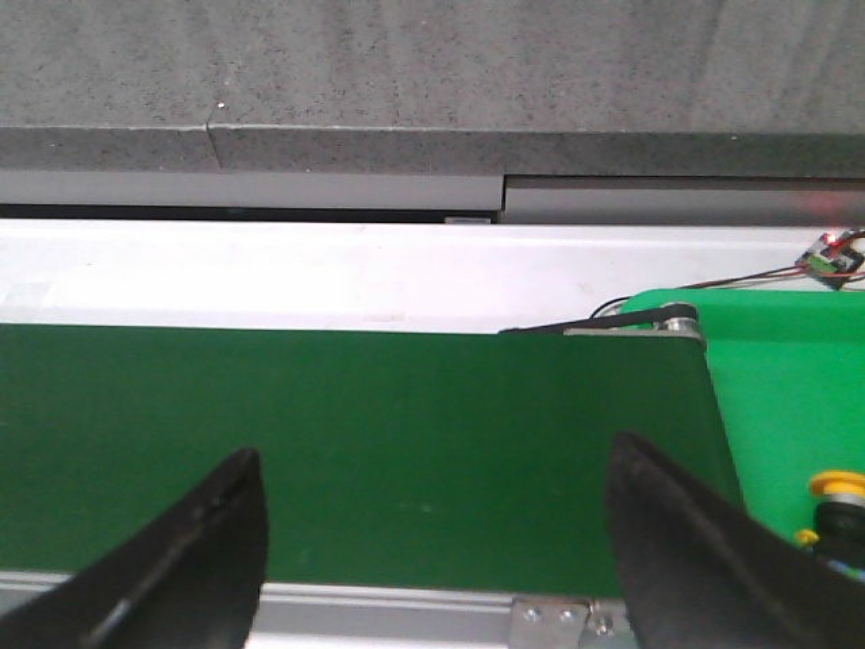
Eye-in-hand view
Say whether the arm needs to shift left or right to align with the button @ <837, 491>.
right

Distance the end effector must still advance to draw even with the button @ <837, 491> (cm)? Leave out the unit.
20.6

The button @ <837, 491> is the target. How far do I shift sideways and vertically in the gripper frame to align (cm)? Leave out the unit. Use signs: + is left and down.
[-21.4, +14.6]

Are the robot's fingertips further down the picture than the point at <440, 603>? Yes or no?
no

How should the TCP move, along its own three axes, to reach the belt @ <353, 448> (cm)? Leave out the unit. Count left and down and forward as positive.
[+4.3, +11.6, +19.7]

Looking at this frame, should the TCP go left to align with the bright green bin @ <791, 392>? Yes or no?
no

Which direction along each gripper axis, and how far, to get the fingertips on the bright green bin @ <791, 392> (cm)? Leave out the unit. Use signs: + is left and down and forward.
[-22.8, +13.1, +28.9]

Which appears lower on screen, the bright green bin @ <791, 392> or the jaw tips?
the jaw tips

